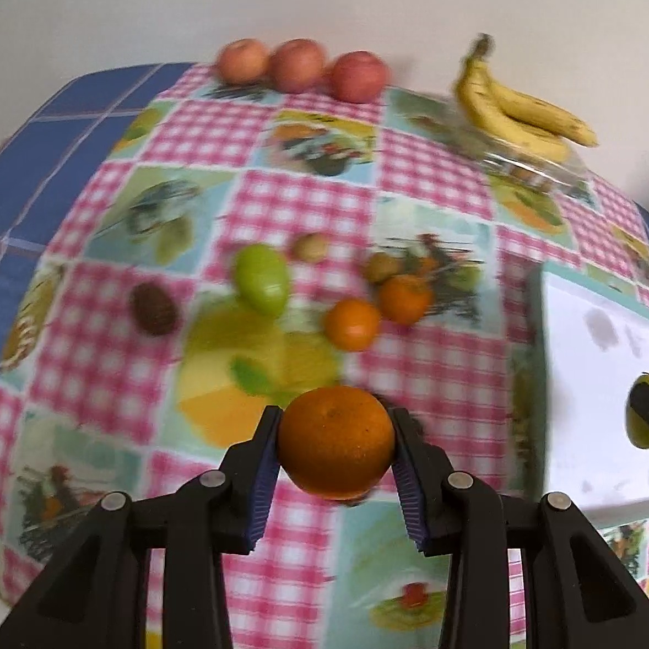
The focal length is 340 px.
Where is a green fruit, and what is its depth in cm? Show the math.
Position in the image: (260, 270)
Edge pixels: (262, 243), (262, 313)
Apparent size = 313 - 243 = 70 px
True size ≈ 4.6 cm
Distance = focal length · true size / apparent size = 340 · 4.6 / 70 = 22.3 cm
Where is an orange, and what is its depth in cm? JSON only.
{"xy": [336, 432], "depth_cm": 9.7}
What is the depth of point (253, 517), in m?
0.070
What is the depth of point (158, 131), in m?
0.294
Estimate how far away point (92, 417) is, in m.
0.184
